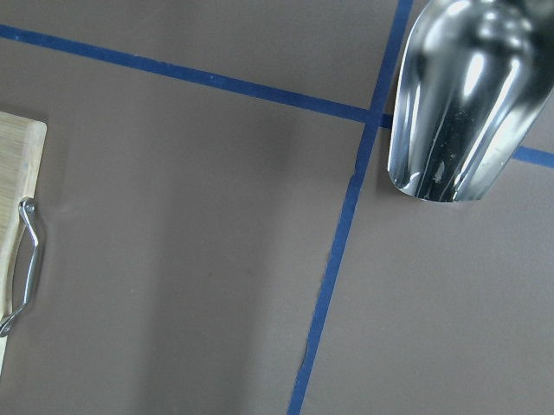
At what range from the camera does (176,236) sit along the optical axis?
0.321 meters

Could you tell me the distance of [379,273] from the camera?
0.310 metres

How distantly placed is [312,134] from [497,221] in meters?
0.154

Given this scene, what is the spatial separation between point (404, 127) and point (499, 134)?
6.5 cm

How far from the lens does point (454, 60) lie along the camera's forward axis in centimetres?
27.2

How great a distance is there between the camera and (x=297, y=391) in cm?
32.3

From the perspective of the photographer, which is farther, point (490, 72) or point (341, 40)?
point (341, 40)

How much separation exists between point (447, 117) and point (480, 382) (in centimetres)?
20.6

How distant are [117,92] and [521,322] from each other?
36.0 cm

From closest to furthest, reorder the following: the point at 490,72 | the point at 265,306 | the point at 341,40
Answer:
the point at 490,72 → the point at 341,40 → the point at 265,306

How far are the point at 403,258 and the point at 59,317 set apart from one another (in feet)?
0.939

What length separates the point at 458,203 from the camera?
0.302 metres

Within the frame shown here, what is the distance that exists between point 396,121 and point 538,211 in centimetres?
12.9

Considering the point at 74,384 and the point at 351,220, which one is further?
the point at 74,384

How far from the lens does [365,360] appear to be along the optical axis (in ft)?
1.039

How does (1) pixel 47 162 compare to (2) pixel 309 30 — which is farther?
(1) pixel 47 162

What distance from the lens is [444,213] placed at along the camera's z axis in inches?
11.92

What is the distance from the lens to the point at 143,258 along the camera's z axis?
0.325 meters

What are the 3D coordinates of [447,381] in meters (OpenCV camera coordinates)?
(0.133, 0.138, 0.313)

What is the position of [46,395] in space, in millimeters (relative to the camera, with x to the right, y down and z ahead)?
(-199, 163, 342)

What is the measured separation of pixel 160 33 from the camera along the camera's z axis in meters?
0.308

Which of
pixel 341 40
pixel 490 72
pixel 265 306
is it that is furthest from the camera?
pixel 265 306

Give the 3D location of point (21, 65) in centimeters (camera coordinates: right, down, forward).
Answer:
(-20.6, -11.3, 31.9)
